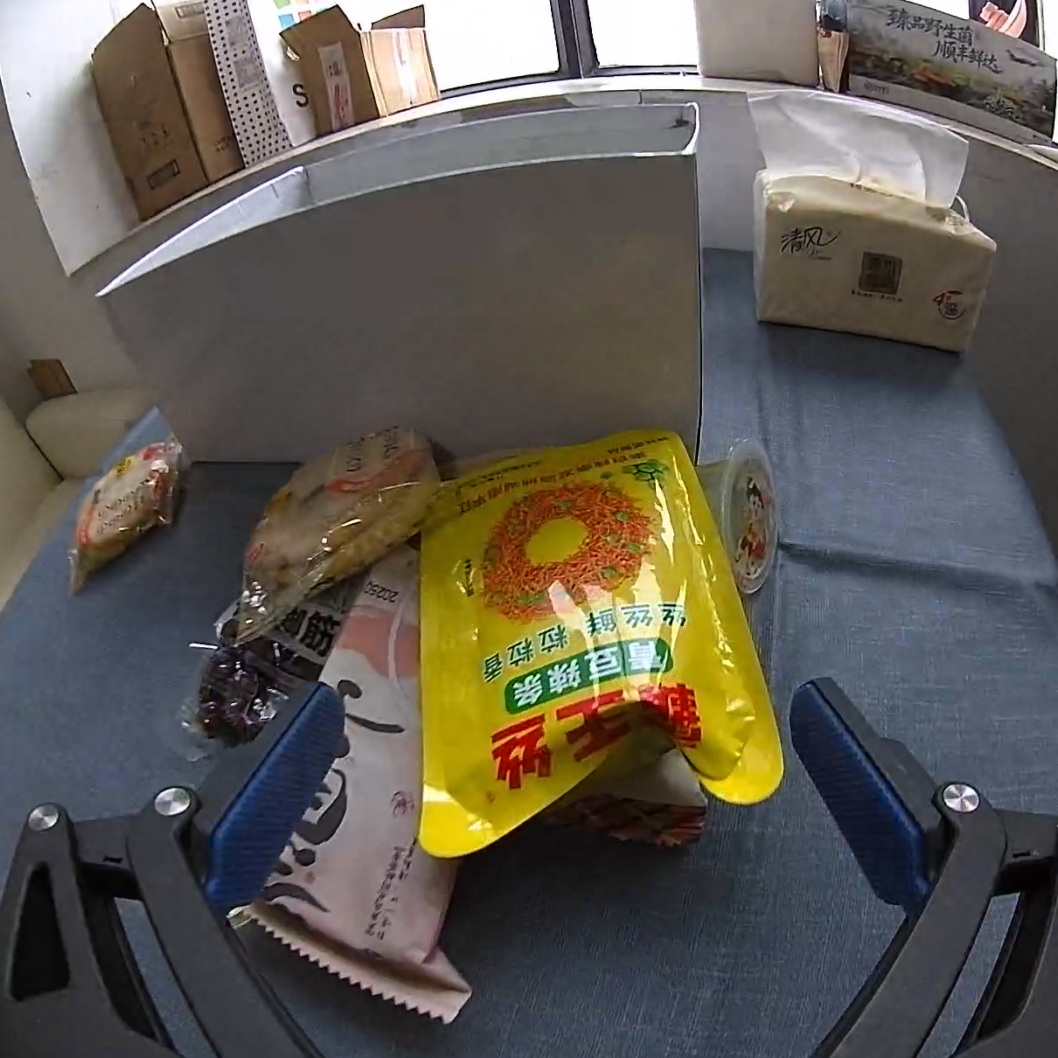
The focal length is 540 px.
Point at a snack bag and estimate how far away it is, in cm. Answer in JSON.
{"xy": [360, 499], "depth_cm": 16.0}
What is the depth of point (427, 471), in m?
0.172
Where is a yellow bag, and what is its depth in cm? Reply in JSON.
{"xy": [583, 622], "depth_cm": 11.9}
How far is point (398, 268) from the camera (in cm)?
15.4
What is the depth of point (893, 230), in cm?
20.4
